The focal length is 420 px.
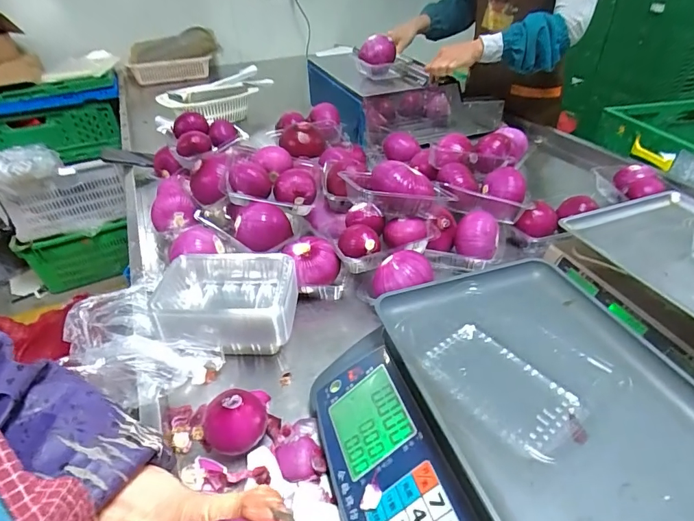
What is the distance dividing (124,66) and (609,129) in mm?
1780

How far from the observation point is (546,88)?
1161 millimetres

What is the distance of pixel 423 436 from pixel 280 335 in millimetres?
238

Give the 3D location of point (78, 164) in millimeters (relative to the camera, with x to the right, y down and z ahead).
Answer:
(-1008, -359, 1575)

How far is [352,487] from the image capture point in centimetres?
41.5

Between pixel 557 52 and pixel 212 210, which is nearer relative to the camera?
pixel 212 210

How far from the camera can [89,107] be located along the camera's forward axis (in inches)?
60.36

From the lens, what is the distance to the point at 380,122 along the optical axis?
44.74 inches

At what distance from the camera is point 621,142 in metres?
1.108

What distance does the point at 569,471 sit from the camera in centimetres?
34.2

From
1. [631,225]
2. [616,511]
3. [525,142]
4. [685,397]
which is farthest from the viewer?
[525,142]

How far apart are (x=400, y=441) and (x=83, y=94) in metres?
1.674

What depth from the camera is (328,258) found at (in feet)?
2.227

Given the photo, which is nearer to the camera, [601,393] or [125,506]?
[125,506]

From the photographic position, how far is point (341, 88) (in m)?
1.183

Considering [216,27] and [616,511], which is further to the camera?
[216,27]

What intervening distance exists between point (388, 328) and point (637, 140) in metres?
0.978

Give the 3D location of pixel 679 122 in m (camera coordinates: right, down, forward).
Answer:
(0.983, -0.408, 1.239)

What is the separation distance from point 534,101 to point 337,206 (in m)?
0.769

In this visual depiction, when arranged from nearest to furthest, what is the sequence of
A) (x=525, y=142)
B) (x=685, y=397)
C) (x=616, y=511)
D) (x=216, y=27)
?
(x=616, y=511)
(x=685, y=397)
(x=525, y=142)
(x=216, y=27)

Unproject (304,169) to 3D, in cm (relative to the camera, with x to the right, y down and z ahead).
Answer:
(-7.7, -16.5, 76.4)

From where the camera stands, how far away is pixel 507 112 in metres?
1.226

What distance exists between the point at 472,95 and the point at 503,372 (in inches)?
40.67
